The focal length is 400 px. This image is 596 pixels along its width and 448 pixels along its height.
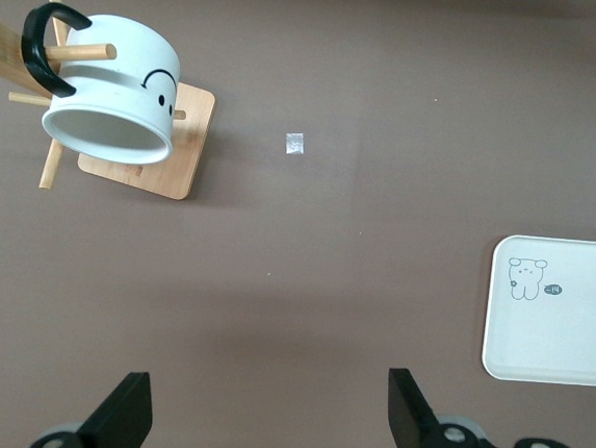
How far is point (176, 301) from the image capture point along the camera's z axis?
1.940 ft

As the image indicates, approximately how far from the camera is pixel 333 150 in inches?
23.21

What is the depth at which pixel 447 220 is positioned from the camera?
60.0cm

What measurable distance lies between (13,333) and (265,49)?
0.556 metres

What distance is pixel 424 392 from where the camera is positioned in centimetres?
61.0

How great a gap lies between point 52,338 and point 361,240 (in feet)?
1.568

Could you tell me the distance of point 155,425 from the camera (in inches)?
23.55

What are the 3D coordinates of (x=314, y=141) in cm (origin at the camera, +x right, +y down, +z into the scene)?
(2.4, -12.0, 58.8)

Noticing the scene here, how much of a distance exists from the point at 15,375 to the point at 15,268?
0.524 ft

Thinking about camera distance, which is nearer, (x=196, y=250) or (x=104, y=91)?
(x=104, y=91)

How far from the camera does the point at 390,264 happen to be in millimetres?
599

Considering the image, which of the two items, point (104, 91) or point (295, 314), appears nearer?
point (104, 91)

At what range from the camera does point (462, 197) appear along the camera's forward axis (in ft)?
1.965

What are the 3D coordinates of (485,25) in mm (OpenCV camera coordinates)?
(275, -291, 588)

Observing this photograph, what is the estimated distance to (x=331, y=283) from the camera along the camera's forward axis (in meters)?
0.598

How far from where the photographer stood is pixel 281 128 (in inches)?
23.05

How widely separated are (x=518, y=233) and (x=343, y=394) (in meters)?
0.358

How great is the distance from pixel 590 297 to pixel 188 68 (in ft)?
2.268

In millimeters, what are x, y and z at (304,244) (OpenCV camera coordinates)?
(9, 30, 594)

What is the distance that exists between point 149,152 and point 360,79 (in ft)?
1.142
